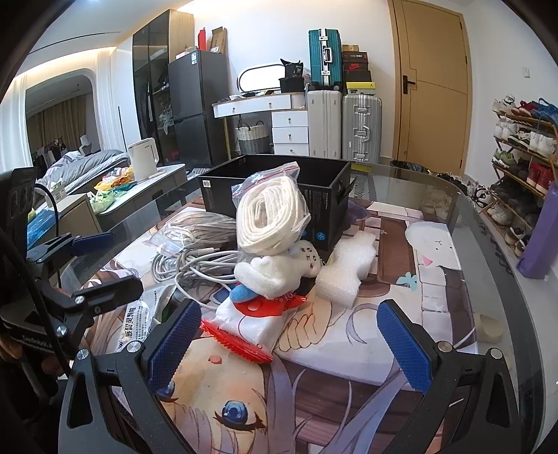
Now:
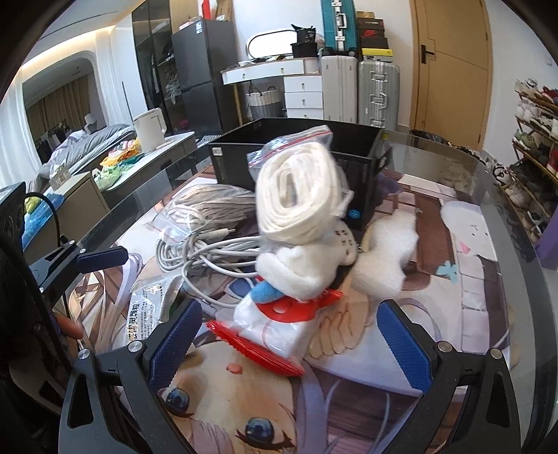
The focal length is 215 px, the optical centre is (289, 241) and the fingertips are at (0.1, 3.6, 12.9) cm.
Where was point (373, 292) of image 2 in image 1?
[333, 297]
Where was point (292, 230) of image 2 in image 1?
[262, 243]
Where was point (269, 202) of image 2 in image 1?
[245, 223]
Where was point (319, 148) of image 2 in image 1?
[287, 181]
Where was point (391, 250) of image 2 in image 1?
[350, 262]
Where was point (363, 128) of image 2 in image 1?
[332, 162]
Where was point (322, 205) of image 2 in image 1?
[285, 225]
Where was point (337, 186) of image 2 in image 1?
[298, 210]
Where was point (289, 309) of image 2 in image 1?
[260, 307]
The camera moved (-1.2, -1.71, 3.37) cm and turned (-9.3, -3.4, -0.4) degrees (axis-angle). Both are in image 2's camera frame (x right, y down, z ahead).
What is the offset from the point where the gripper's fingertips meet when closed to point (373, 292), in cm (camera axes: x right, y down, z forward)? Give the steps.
In image 1: (333, 297)
Lens distortion: small
Without the rotation = (333, 297) rotated by (9.3, 3.4, 0.4) degrees = (345, 262)
Disparity in y = 262 − 292 = -30 px
Pixels from centre = 262 − 241 = 21 px
Depth = (focal length × move down − pixels from centre × move ahead) ÷ disparity = (215 × (-1.71) − 21 × 3.37) ÷ (-30) = (-367.65 − 70.77) ÷ (-30) = -438.42 ÷ (-30) = 14.6 cm
Right of the camera ≈ 6.1 cm
Down from the camera ≈ 3.7 cm
From the fingertips = (right, down, depth) − fingertips = (6.1, 3.7, 14.6) − (0.1, 3.6, 12.9) = (6.0, 0.1, 1.7) cm
Between the fingers? no
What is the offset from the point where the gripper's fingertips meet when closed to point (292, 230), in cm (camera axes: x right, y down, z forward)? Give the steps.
In image 1: (262, 243)
Lens distortion: small
Without the rotation = (262, 243) rotated by (9.3, 3.4, 0.4) degrees = (275, 208)
Disparity in y = 208 − 230 = -22 px
Pixels from centre = 208 − 241 = -33 px
Depth = (focal length × move down − pixels from centre × move ahead) ÷ disparity = (215 × (-1.71) − (-33) × 3.37) ÷ (-22) = (-367.65 − (-111.21)) ÷ (-22) = -256.44 ÷ (-22) = 11.7 cm
Right of the camera = (x − centre x) × depth ÷ focal length = (292 − 289) × 11.7 ÷ 215 = 0.2 cm
Down from the camera = (y − centre y) × depth ÷ focal length = (230 − 241) × 11.7 ÷ 215 = -0.6 cm
From the fingertips = (right, down, depth) − fingertips = (0.2, -0.6, 11.7) − (0.1, 3.6, 12.9) = (0.1, -4.2, -1.2) cm
Between the fingers? no
